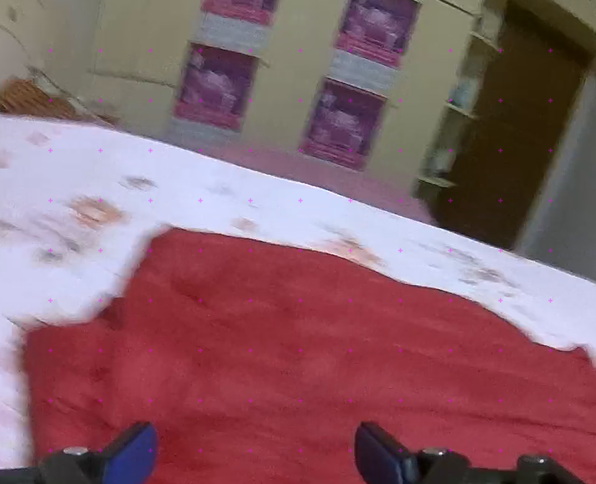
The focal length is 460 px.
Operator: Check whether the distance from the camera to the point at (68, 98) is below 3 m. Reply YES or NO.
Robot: YES
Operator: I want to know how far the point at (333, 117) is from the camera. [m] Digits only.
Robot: 2.54
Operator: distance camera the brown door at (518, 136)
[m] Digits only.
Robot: 3.00
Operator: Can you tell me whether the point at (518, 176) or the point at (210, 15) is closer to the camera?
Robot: point at (210, 15)
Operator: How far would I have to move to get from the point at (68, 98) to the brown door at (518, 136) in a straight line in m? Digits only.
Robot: 2.91
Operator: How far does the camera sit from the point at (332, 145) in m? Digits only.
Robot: 2.61
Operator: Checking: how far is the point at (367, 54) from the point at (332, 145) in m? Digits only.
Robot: 0.58
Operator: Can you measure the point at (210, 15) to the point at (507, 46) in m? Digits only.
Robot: 2.00
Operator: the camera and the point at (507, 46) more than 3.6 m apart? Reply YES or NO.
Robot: NO
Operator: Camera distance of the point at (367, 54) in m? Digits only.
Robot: 2.40
